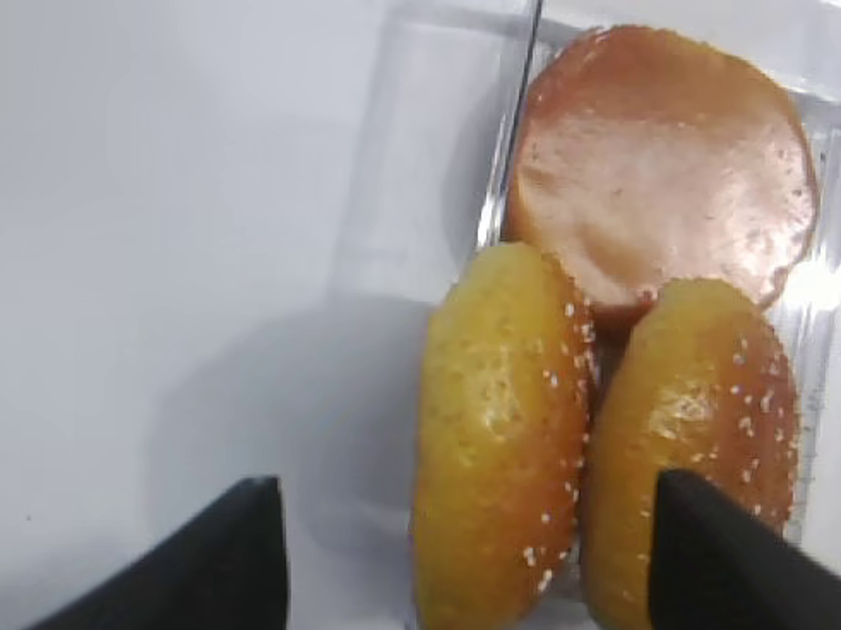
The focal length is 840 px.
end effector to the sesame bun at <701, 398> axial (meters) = 0.065
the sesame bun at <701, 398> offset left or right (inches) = 2.0 right
